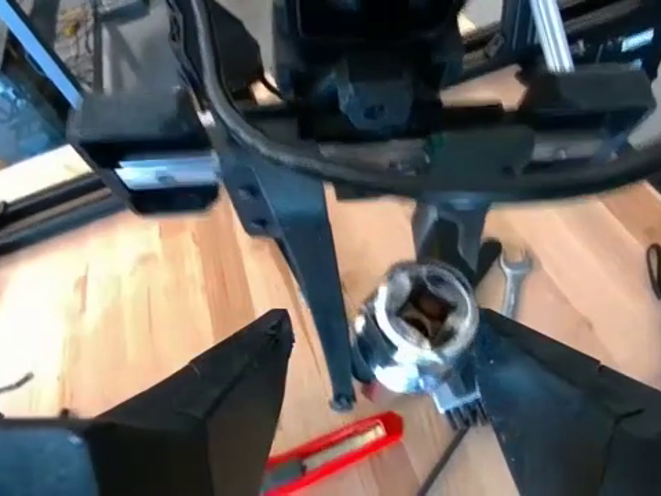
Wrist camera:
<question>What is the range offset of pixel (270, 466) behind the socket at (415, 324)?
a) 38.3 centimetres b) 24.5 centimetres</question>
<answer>b) 24.5 centimetres</answer>
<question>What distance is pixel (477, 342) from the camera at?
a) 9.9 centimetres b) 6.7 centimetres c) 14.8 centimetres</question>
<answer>a) 9.9 centimetres</answer>
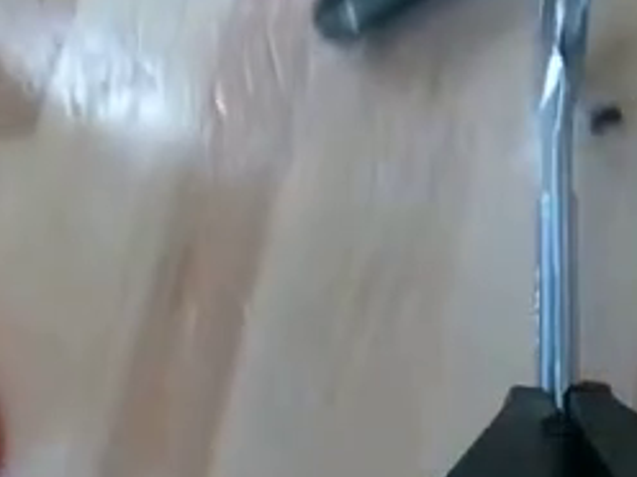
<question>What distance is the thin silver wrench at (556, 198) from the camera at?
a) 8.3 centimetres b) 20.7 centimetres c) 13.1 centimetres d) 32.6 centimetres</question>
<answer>c) 13.1 centimetres</answer>
